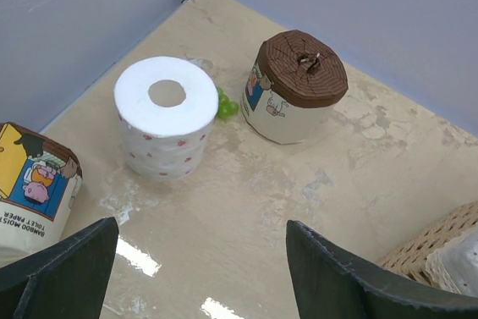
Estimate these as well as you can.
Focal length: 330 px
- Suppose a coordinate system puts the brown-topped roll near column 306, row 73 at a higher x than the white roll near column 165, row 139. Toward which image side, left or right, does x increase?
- Right.
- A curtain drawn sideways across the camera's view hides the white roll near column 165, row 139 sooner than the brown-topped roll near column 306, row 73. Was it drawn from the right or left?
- Left.
